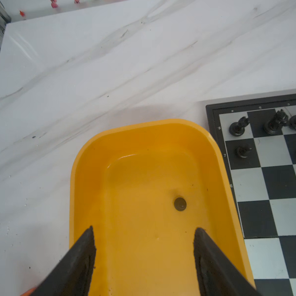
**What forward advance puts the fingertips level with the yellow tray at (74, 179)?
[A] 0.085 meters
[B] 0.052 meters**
A

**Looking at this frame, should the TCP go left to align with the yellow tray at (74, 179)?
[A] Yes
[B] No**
A

